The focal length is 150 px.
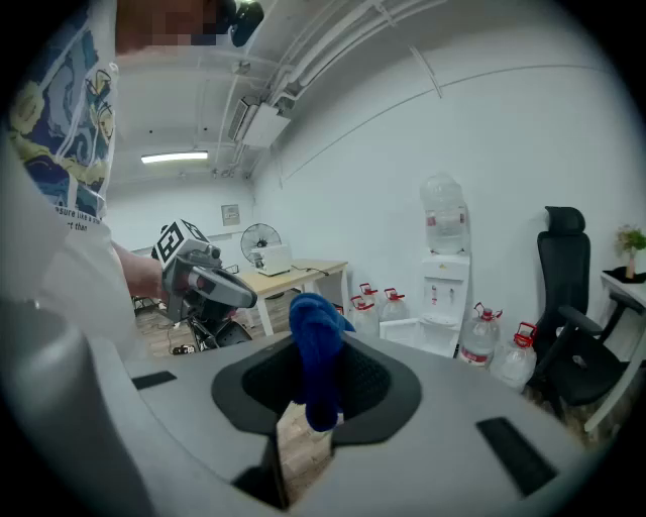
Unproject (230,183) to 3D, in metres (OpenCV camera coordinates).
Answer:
(-2.469, -1.954, 3.450)

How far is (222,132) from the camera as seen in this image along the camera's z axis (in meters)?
2.019

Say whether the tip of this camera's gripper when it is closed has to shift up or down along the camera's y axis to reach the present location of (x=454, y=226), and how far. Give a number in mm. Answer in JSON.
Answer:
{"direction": "up", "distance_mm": 238}

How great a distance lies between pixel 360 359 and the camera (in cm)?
7.2

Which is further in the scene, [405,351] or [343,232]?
[343,232]

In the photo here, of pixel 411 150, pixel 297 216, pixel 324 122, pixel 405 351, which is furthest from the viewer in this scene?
pixel 297 216

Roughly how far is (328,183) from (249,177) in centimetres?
321.6

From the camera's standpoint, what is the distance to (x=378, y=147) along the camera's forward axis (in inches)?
48.35

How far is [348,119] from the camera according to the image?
135.1 cm

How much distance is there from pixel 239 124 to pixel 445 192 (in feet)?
9.122

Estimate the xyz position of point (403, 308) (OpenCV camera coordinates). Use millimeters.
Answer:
(702, 457, 1222)

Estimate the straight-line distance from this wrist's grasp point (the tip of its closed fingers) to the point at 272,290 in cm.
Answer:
110.0

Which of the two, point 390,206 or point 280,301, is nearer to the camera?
point 390,206

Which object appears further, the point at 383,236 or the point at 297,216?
the point at 297,216

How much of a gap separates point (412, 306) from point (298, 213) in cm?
204.4

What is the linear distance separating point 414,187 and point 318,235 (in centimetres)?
135.2

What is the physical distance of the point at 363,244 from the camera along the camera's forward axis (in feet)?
5.196

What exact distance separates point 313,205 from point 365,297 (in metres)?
1.418

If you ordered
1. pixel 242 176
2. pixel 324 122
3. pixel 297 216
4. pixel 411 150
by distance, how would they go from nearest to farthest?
pixel 411 150, pixel 324 122, pixel 297 216, pixel 242 176

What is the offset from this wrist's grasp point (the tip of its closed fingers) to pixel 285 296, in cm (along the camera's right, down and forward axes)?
(-75.8, 73.1, 281.1)

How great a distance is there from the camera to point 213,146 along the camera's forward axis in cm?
224.2

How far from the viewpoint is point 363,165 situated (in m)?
1.382

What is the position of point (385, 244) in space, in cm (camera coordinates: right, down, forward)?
(58.7, -11.5, 139.9)

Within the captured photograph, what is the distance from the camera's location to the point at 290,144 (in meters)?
2.251

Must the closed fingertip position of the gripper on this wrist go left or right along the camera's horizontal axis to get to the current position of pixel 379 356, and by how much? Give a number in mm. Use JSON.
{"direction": "right", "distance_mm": 35}

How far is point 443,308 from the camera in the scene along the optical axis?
0.839 meters

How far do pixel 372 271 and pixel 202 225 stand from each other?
390.7 centimetres
